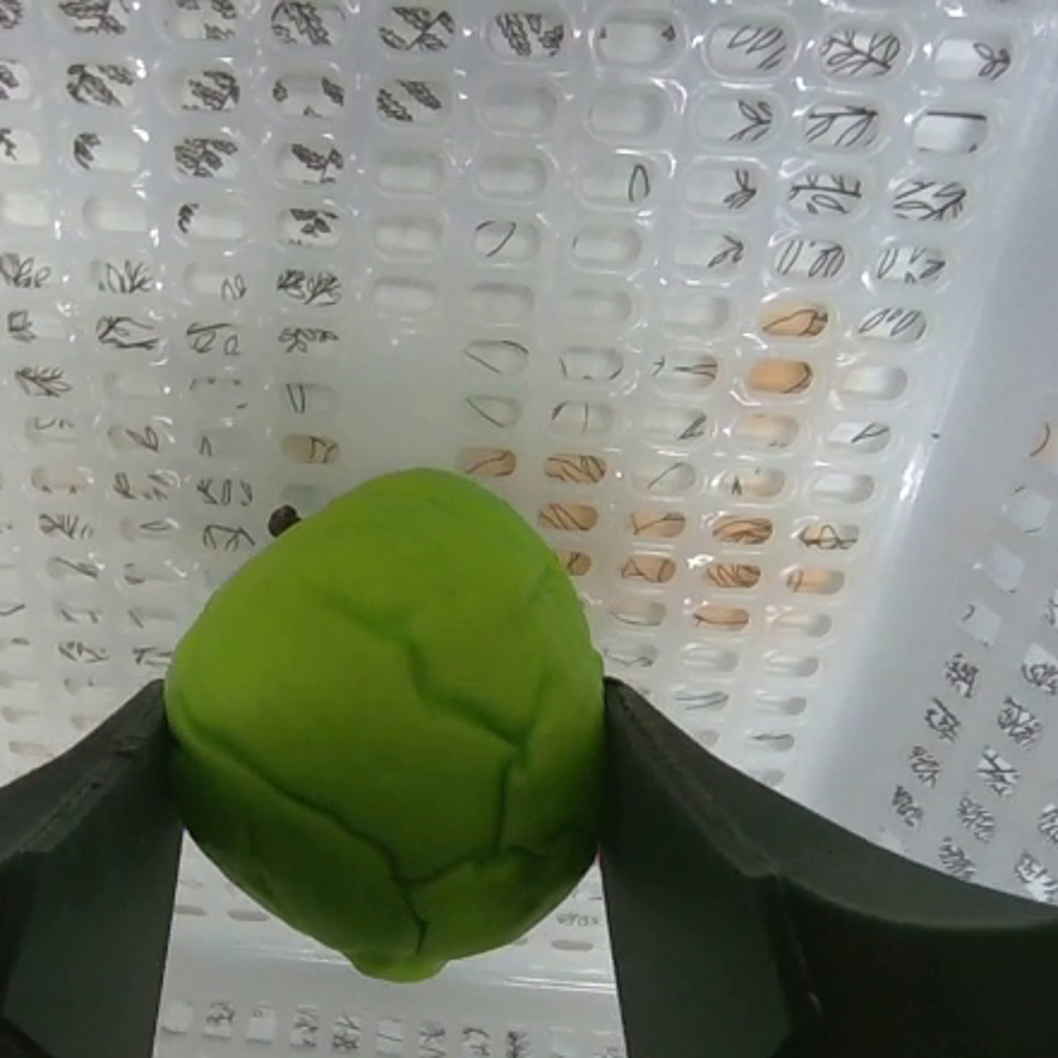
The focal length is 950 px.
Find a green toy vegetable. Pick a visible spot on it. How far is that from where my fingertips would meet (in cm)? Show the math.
Where the fingertips would meet: pixel (397, 707), depth ≈ 14.9 cm
Green toy vegetable: pixel (387, 720), depth ≈ 11.7 cm
Ahead = object depth − fingertip depth = 11.7 − 14.9 = -3.2 cm
Right of the fingertips ≈ -0.1 cm
Down from the fingertips ≈ -0.3 cm
Total distance = √(ahead² + right² + down²) = √((-3.2)² + (-0.1)² + (-0.3)²) = 3.2 cm
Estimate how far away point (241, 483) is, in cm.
17.3
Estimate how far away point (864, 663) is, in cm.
18.1
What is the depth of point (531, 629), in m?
0.123
